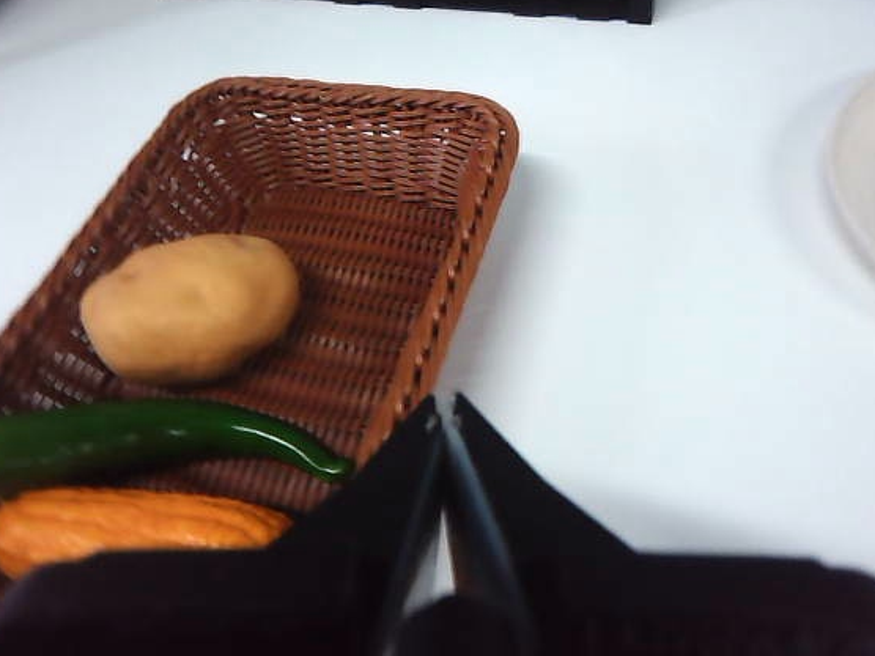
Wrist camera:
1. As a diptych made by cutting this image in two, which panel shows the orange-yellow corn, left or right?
Left.
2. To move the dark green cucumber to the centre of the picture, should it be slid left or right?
Right.
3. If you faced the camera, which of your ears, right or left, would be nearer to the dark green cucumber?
Right.
